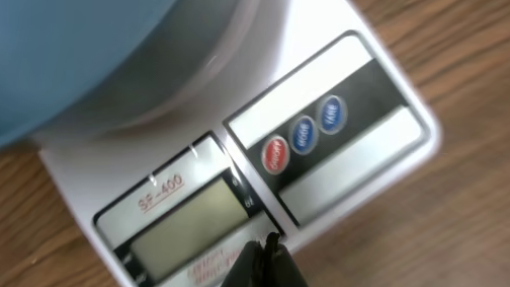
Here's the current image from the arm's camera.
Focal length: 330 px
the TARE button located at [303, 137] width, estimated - 0.4 in.
